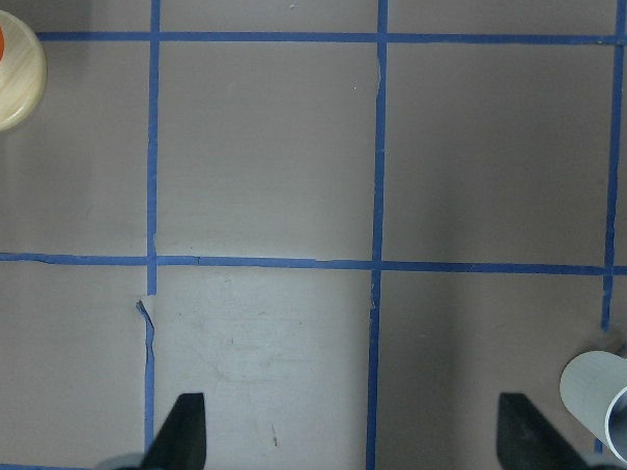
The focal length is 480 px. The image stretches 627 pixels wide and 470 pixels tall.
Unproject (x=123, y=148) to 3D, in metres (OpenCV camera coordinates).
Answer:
(-0.203, -0.093, 0.513)

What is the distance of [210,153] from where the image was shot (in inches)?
20.10

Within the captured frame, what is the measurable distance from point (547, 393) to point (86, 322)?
1.642ft

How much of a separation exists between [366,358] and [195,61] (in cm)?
36.4

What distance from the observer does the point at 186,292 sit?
51.7cm

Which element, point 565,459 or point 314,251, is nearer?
point 565,459

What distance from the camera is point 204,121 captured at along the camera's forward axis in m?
0.509

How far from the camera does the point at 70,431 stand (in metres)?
0.528

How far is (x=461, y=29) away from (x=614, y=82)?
0.544 ft

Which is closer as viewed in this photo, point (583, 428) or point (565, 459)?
point (565, 459)

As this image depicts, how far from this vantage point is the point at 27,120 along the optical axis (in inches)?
20.28

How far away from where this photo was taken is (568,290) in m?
0.505

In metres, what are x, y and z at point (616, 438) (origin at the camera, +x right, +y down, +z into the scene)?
(0.293, 0.197, 0.465)

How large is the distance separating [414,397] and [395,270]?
137 millimetres

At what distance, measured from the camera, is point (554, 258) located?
0.504 metres

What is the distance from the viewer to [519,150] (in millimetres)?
500

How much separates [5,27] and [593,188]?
2.048 feet

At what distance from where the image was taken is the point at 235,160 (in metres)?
0.510

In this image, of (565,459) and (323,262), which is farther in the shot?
(323,262)

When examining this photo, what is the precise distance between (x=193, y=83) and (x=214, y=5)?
3.31 inches

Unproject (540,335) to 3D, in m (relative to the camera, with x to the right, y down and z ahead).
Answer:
(0.239, 0.106, 0.508)
